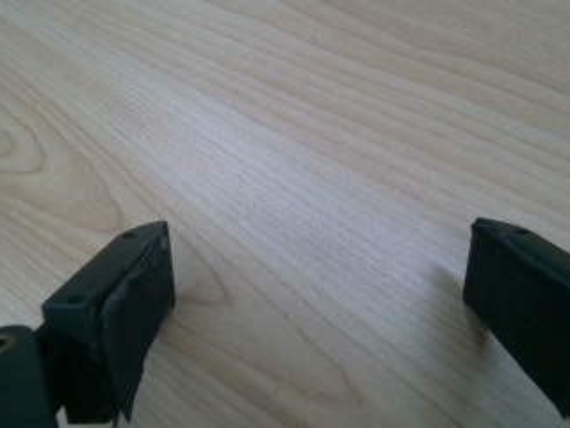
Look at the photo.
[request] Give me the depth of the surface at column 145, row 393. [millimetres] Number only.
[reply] 93
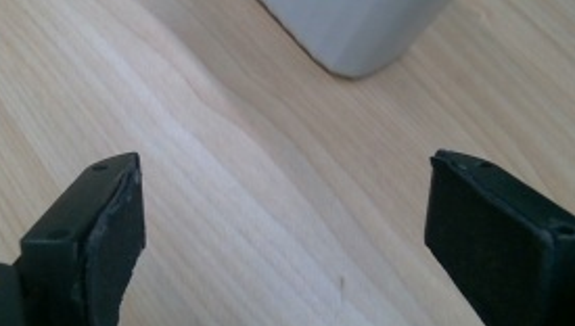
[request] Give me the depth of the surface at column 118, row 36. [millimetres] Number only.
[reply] 197
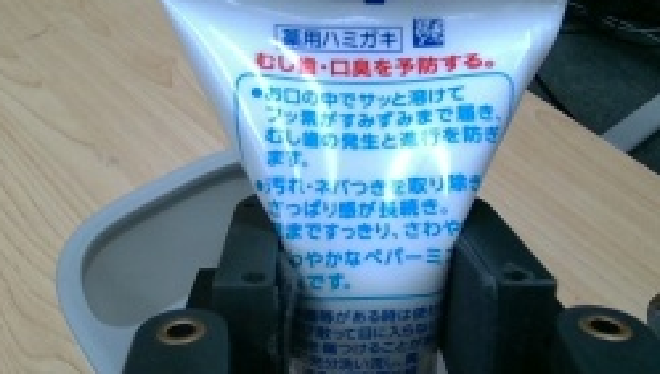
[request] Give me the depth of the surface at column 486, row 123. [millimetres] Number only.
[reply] 83
